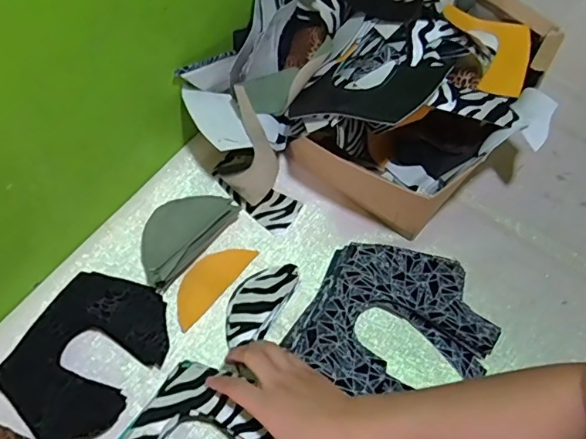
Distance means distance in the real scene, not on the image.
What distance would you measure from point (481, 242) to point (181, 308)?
359 millimetres

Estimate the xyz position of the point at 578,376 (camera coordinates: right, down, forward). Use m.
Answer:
(0.219, 0.120, 0.393)

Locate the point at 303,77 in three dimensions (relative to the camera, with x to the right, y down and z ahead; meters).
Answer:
(0.012, -0.165, 0.584)

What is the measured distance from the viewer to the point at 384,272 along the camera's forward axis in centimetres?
57.1

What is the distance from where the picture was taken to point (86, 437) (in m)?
0.522

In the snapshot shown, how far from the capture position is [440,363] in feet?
1.831

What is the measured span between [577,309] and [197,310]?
432 mm

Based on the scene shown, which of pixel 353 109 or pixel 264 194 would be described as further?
pixel 264 194

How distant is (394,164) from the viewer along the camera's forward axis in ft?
2.023

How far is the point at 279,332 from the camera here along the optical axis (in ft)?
1.854

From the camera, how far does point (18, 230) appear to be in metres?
0.520

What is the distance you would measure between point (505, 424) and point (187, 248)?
35.8 centimetres

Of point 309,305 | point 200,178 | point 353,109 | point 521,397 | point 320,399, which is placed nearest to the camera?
point 521,397

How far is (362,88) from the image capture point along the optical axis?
542 millimetres

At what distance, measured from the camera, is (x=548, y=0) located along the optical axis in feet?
2.642

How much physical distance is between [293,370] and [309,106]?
27.8cm

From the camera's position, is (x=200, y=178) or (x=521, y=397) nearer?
(x=521, y=397)

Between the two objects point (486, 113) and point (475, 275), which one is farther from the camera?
point (475, 275)

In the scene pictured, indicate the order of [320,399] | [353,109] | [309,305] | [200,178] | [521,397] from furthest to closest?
[200,178]
[309,305]
[353,109]
[320,399]
[521,397]

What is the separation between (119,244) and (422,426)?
1.251ft

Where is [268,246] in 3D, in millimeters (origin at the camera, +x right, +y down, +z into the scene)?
(-28, 31, 609)

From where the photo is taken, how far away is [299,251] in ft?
1.990

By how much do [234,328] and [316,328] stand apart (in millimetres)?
90
